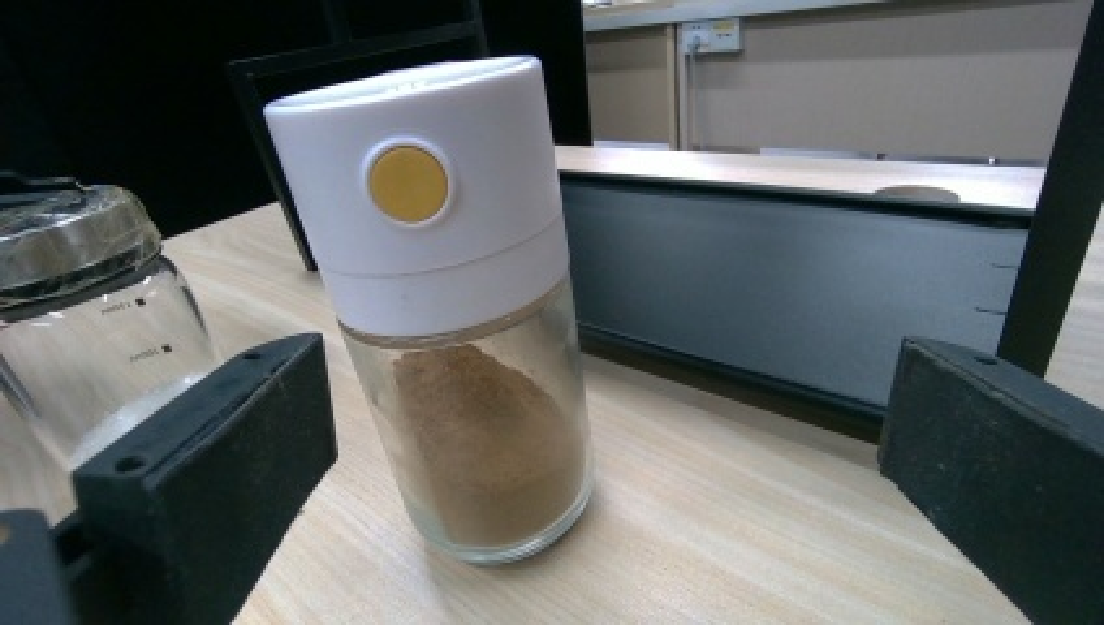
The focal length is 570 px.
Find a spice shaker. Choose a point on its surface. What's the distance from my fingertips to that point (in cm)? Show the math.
Where the fingertips would meet: at (595, 356), depth ~ 11.2 cm
Spice shaker: at (415, 149), depth ~ 9.9 cm
Ahead = object depth - fingertip depth = 9.9 - 11.2 = -1.3 cm
Right of the fingertips ~ -3.3 cm
Down from the fingertips ~ -3.7 cm
Straight-line distance = sqrt(ahead**2 + right**2 + down**2) = sqrt((-1.3)**2 + (-3.3)**2 + (-3.7)**2) = 5.1 cm
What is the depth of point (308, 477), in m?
0.09
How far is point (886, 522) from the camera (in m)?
0.16
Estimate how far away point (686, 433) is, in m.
0.20
